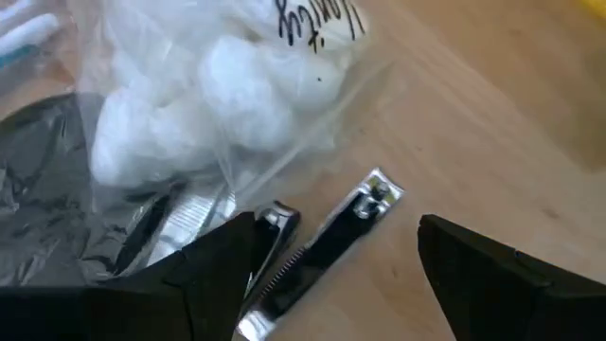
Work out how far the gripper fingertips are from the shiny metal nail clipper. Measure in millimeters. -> around 13 mm
